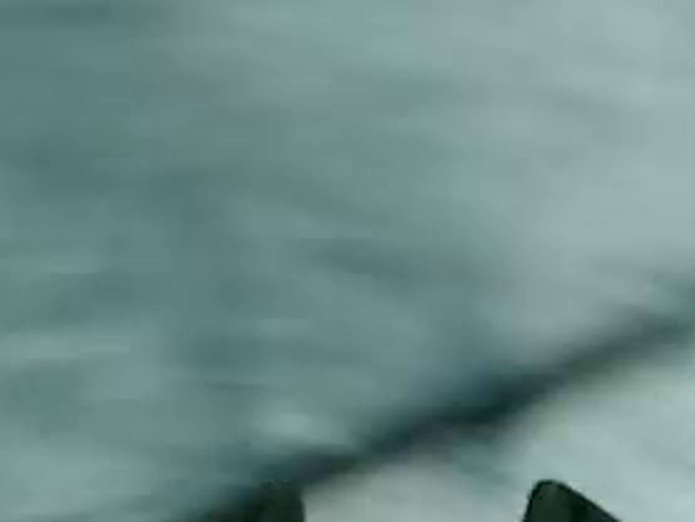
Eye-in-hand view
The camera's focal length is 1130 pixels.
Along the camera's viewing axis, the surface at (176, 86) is 116 mm out.
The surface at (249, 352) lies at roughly 124 mm from the camera.
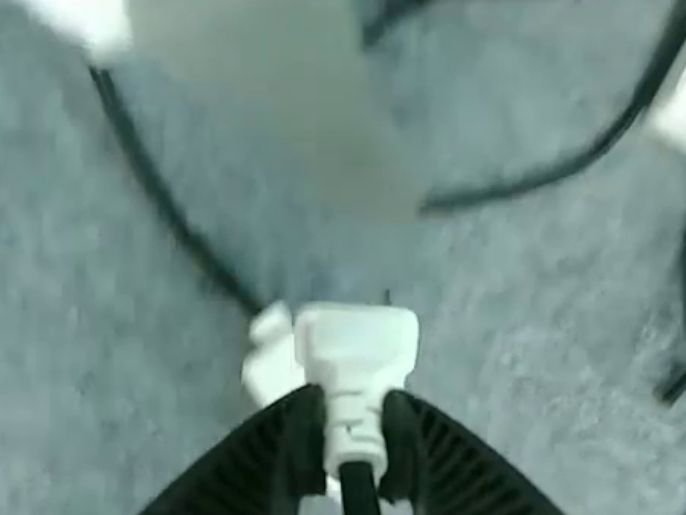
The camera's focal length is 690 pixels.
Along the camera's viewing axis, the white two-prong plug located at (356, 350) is 130 mm out.
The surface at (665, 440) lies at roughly 203 mm from the camera.
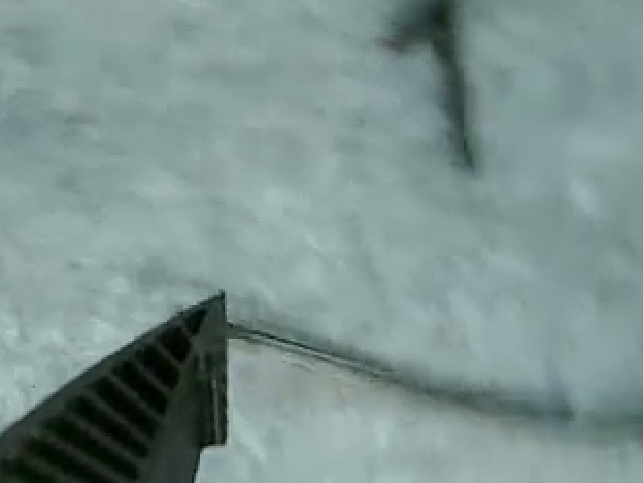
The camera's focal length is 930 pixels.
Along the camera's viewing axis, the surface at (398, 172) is 204 mm out.
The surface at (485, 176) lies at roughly 203 mm from the camera.
